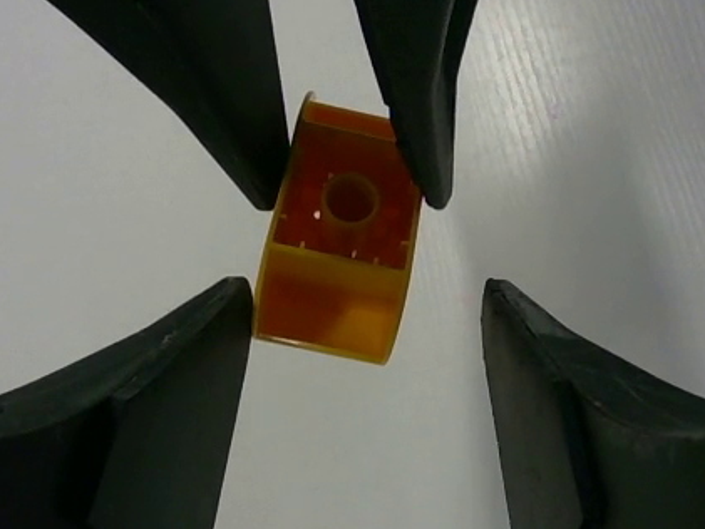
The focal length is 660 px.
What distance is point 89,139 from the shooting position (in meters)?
0.446

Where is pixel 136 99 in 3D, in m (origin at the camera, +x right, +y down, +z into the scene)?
(-0.143, -0.110, 0.434)

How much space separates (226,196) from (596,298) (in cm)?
21.9

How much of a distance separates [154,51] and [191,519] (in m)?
0.079

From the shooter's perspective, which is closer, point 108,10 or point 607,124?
point 108,10

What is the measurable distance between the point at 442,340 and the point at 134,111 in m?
0.254

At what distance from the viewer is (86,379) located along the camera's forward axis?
0.094 meters

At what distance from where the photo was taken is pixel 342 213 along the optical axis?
0.144 meters

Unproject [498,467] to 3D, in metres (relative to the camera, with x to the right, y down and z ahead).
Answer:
(0.070, 0.098, 0.322)

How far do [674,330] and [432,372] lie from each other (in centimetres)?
11.8

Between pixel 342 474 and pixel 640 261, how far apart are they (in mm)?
185

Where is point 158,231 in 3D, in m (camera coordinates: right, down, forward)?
(-0.121, -0.022, 0.414)

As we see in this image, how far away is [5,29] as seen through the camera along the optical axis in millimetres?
492

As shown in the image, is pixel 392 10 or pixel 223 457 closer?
pixel 392 10

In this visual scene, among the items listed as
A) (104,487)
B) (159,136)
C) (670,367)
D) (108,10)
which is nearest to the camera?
(104,487)

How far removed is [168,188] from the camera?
16.36 inches

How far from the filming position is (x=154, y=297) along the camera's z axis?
409 millimetres

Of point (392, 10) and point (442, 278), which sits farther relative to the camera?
point (442, 278)

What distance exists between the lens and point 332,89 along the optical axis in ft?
1.242

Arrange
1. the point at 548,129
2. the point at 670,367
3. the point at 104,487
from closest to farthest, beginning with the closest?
the point at 104,487 → the point at 670,367 → the point at 548,129

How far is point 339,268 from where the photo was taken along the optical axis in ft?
0.463

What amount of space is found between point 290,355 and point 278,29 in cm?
19.7

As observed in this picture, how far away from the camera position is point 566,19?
1.093 ft
